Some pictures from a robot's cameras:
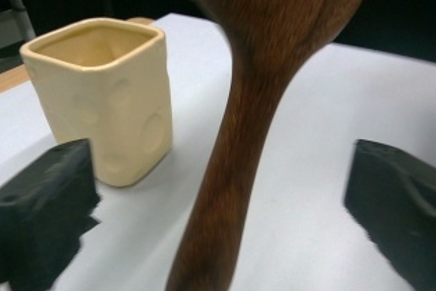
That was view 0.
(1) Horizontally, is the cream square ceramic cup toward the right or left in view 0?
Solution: left
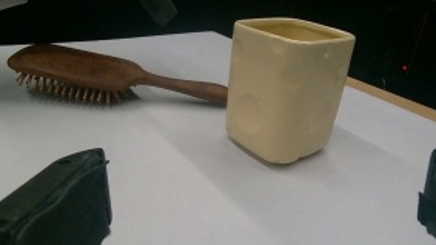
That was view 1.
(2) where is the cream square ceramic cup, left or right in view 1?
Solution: right
